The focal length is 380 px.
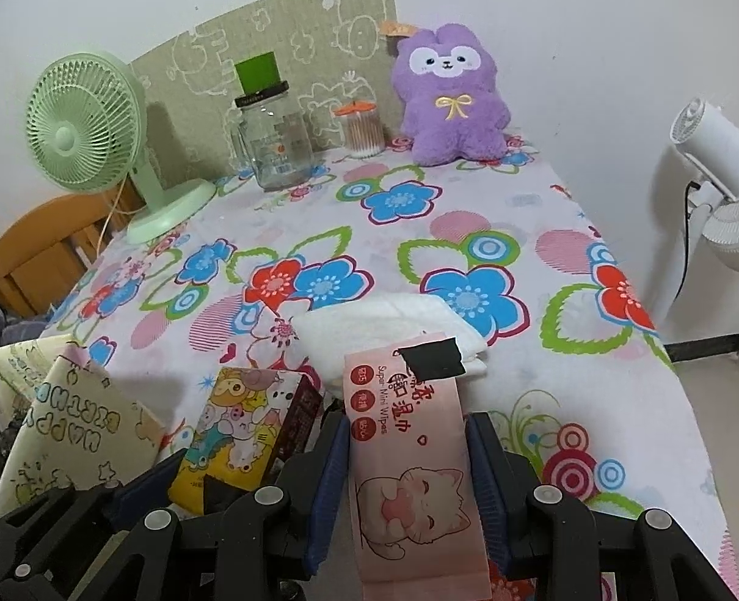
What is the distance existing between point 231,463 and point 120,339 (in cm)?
27.8

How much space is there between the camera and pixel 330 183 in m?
0.466

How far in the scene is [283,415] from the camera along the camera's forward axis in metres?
0.148

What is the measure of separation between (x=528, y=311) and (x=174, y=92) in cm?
65.7

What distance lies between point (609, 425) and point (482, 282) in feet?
0.451

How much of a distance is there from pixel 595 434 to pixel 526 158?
1.211ft

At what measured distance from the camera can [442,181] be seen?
403mm

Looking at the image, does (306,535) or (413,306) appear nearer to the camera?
(306,535)

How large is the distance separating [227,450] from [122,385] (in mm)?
206

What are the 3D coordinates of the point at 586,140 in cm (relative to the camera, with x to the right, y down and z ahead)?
(35.8, -28.1, 52.2)

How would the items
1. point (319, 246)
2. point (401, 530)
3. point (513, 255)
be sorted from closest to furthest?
1. point (401, 530)
2. point (513, 255)
3. point (319, 246)

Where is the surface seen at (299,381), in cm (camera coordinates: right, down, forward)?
(-3.1, 3.4, 15.8)

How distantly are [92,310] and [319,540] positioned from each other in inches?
19.13

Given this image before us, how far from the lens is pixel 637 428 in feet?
0.501

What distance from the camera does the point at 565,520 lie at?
0.198 feet

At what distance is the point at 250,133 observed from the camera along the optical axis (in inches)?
17.33

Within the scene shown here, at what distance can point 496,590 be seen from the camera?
11.8 centimetres

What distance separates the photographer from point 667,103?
0.435 m

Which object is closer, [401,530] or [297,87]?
[401,530]

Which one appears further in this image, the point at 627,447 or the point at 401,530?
the point at 627,447

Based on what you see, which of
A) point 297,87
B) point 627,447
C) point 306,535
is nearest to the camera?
point 306,535

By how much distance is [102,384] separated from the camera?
0.176 meters

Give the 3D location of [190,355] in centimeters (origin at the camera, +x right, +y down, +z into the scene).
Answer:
(-14.5, 4.2, 27.8)
